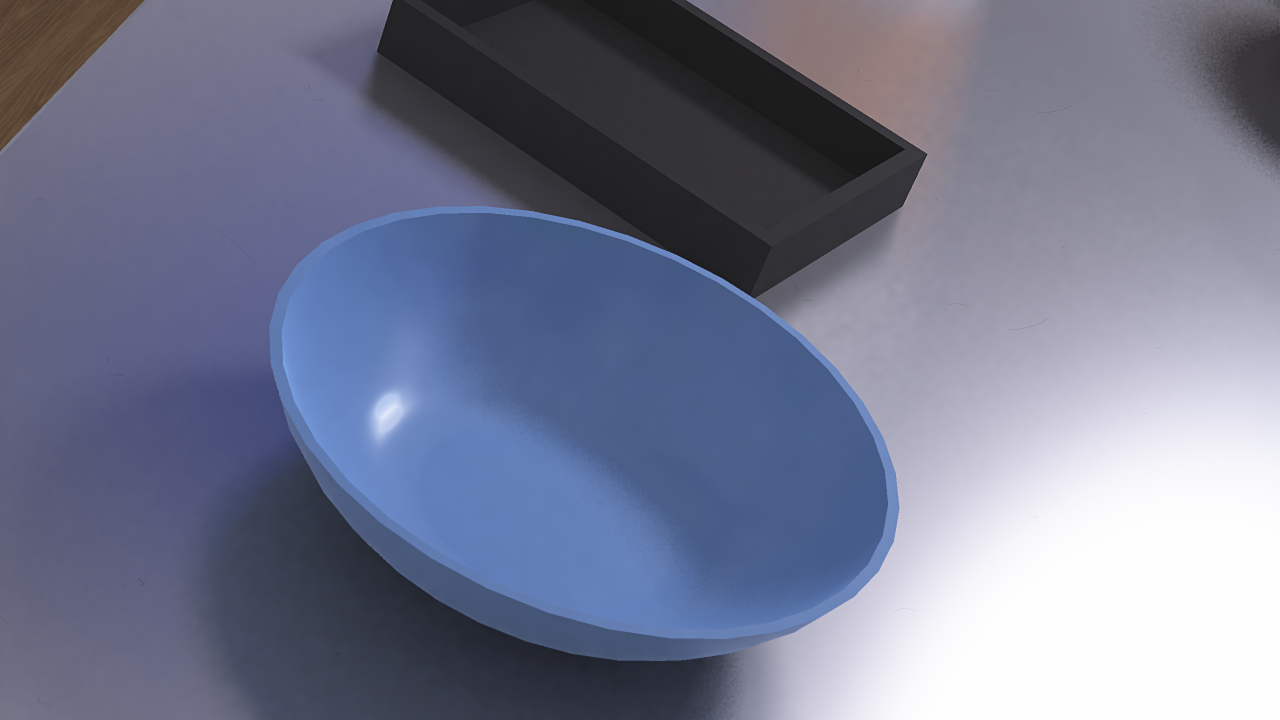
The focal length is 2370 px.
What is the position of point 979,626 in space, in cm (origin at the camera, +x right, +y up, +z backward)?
(9.0, -7.1, -62.9)

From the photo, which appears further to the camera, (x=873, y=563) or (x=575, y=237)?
(x=575, y=237)

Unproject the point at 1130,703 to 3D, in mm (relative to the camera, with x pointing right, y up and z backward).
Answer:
(129, -90, -624)

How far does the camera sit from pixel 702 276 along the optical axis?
0.643 metres

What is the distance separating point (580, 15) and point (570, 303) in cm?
20.9

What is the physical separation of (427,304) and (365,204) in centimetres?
7.7

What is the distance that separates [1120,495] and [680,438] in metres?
0.149

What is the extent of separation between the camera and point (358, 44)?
0.763 m

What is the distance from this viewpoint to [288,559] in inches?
22.05

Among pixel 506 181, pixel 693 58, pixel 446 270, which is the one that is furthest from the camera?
pixel 693 58

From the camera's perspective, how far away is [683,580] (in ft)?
1.955

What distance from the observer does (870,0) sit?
923 millimetres

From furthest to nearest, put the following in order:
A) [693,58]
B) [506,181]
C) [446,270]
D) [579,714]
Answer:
[693,58] > [506,181] > [446,270] > [579,714]

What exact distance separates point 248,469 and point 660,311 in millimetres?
126

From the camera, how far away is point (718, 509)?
61.9cm

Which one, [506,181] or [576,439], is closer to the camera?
[576,439]

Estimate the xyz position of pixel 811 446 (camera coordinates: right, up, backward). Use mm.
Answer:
(45, -23, -621)

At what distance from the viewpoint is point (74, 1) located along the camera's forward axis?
2068 mm

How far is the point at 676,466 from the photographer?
2.067 feet

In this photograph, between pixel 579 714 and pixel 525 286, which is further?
pixel 525 286

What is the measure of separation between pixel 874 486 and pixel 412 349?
0.125 meters

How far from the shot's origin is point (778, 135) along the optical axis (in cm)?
80.3

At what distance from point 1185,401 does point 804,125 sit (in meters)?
0.157
